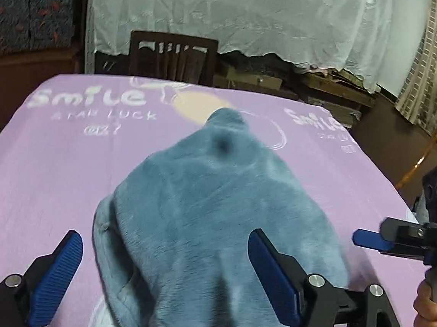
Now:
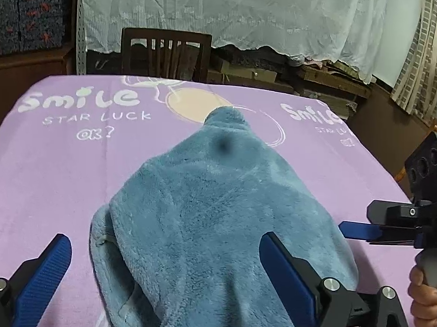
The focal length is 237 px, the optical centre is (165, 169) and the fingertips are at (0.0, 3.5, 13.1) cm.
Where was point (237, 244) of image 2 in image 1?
[231, 230]
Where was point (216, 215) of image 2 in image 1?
[214, 204]
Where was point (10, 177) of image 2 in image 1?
[18, 167]
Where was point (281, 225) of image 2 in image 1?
[275, 217]
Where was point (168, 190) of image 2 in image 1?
[169, 181]
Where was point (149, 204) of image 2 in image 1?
[151, 193]
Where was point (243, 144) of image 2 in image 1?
[242, 143]
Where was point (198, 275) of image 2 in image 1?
[193, 256]
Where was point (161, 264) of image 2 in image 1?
[159, 247]
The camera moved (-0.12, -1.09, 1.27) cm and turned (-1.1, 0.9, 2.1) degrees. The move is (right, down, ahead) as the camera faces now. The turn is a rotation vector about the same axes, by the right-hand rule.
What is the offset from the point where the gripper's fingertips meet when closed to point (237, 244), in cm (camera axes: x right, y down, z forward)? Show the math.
Match in image 1: (231, 230)
Lens distortion: too large to triangulate
Estimated depth ≈ 14.7 cm
Right of the camera ≈ 4.7 cm
Down from the camera ≈ 5.0 cm
From the fingertips = (right, down, depth) - fingertips = (4.7, 5.0, 14.7) - (0.0, 3.5, 13.1) = (4.7, 1.5, 1.6) cm
Between the fingers? no
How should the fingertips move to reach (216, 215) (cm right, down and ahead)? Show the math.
Match in image 1: (214, 204)
Lens distortion: small
With the camera's turn undone = (214, 204) rotated by (1.1, -0.9, -2.1) degrees = (211, 198)
Parallax in y = 198 - 215 = -17 px
Pixels from centre = 198 - 169 = 29 px
Depth = (focal length × move down - pixels from centre × move ahead) / parallax = (237 × (-1.09) - 29 × 1.27) / (-17) = (-258.33 - 36.83) / (-17) = -295.16 / (-17) = 17.4 cm
Right of the camera ≈ 3.9 cm
Down from the camera ≈ 3.5 cm
From the fingertips = (right, down, depth) - fingertips = (3.9, 3.5, 17.4) - (0.0, 3.5, 13.1) = (3.9, 0.0, 4.3) cm
Between the fingers? no
